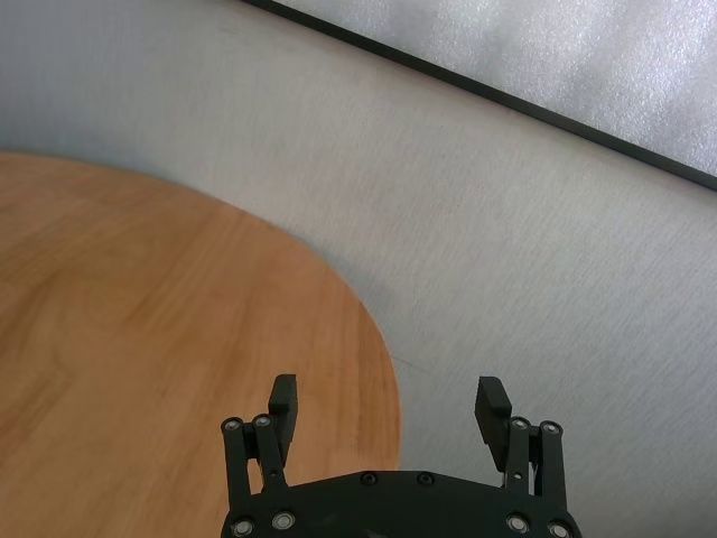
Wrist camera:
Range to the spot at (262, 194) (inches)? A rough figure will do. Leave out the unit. 23
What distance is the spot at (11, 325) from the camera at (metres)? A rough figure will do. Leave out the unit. 0.31
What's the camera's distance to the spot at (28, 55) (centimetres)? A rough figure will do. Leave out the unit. 59
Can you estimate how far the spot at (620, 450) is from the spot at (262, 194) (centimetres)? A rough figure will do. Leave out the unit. 59
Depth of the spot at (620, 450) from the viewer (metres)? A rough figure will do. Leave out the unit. 0.59
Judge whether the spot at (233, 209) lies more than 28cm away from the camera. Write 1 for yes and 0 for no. 1
